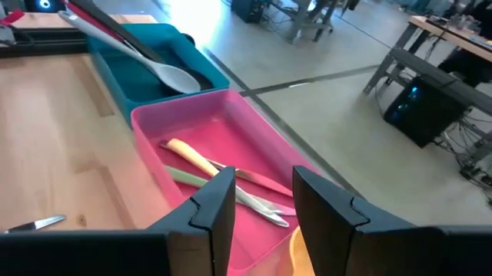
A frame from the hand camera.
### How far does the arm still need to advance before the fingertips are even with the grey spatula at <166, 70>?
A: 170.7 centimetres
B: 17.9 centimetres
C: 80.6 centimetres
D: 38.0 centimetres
D

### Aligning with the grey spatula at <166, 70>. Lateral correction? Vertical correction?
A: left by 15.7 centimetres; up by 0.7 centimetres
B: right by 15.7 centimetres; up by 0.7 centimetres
A

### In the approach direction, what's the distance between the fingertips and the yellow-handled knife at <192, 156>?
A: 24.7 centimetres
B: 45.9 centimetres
A

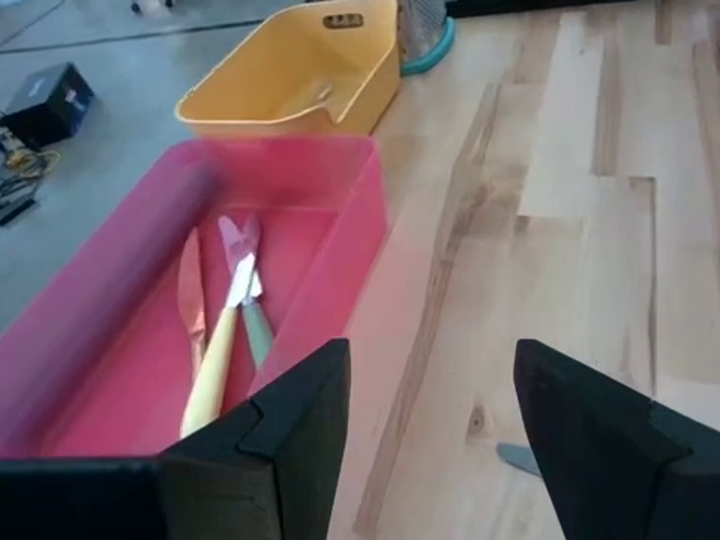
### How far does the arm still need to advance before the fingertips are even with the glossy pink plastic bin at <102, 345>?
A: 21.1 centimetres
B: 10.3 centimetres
A

